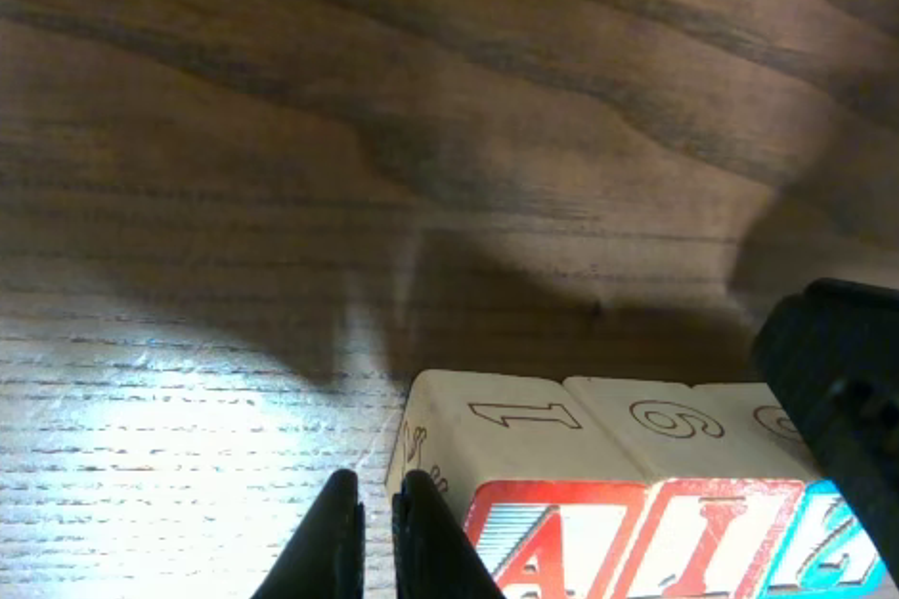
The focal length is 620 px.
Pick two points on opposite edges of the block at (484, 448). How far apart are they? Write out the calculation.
True size ≈ 4.3 cm
Opposite edges: (414, 384), (615, 567)
Size in pixels = √((615 - 414)² + (567 - 384)²) = 272 px
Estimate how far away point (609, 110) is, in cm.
10.0
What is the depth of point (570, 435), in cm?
10.0
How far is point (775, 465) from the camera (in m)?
0.10
